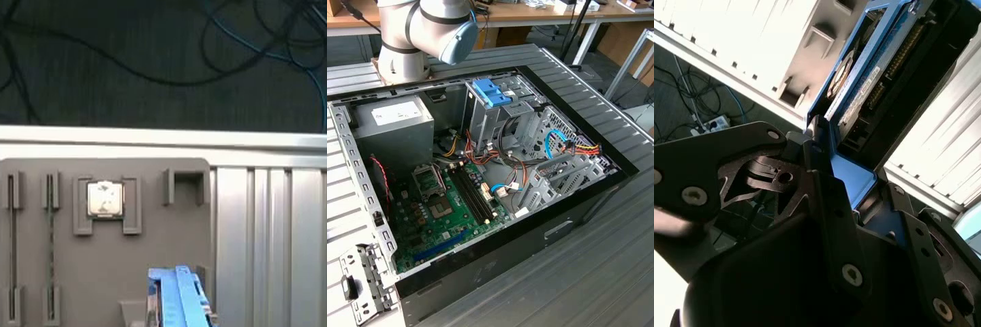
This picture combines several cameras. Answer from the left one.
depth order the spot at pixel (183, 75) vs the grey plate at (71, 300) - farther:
the spot at pixel (183, 75)
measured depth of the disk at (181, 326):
15 cm
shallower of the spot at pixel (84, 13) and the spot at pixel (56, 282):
the spot at pixel (56, 282)
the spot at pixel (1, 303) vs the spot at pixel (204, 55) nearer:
the spot at pixel (1, 303)
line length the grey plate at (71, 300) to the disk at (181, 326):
33 cm
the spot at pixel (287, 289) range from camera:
49 cm
